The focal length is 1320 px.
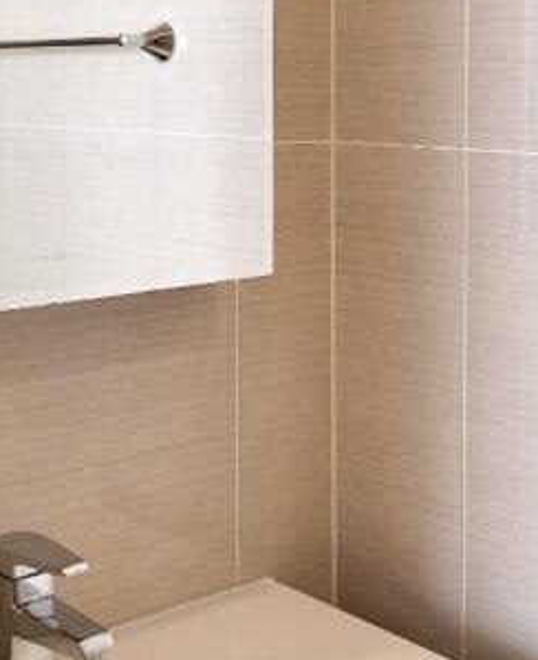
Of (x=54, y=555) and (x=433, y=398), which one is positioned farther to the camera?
(x=433, y=398)

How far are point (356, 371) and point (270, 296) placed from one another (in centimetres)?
13

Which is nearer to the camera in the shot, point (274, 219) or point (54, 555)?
point (54, 555)

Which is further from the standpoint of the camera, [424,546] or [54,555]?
[424,546]

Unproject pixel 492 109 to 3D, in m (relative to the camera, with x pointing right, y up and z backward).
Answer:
(0.21, 0.21, -1.26)

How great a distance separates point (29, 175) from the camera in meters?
1.14

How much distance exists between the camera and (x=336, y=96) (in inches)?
55.9

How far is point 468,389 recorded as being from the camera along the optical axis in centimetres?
132

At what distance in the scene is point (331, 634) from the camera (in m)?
1.31

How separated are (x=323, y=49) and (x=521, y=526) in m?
0.54

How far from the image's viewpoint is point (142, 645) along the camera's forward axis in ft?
4.21

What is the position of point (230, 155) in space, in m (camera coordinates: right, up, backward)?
(-0.04, 0.17, -1.29)

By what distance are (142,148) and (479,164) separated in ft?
1.07

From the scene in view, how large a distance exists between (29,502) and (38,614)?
0.13 m

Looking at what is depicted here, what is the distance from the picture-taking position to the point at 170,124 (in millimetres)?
1246

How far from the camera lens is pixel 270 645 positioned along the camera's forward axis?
4.22 feet

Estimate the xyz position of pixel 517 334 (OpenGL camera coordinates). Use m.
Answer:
(0.24, 0.00, -1.26)

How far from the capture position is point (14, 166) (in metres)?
1.13

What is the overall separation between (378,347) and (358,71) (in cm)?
29

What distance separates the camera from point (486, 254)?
128 centimetres

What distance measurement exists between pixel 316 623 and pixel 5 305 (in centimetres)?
46
